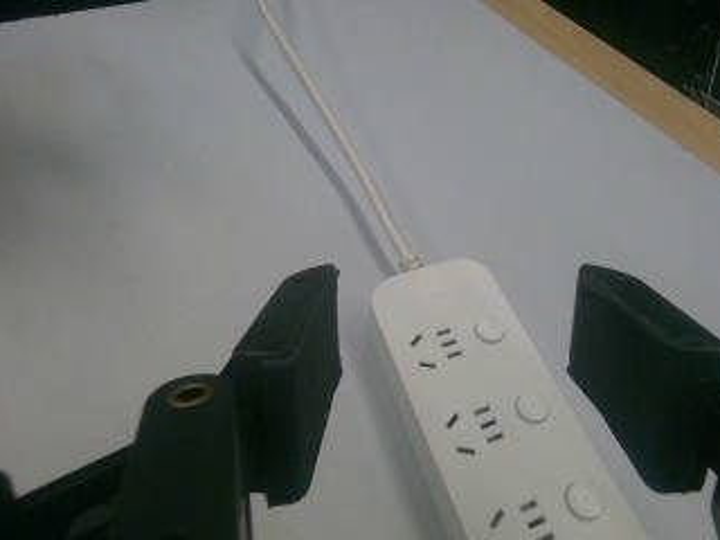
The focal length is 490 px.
Is it the point at <169, 300> or the point at <646, 347> that's closer to the camera?
=> point at <646, 347>
What's the distance to the point at <311, 239> from the camera position? Use centimetres. Just the number.
=> 31.1
I'd like the distance from the camera to the point at <680, 192>. Use centimetres. Just the number.
=> 34.6
How big is the depth gap between the point at <19, 104> and the point at <446, 241>? Use centimetres. Just the number.
=> 6.8
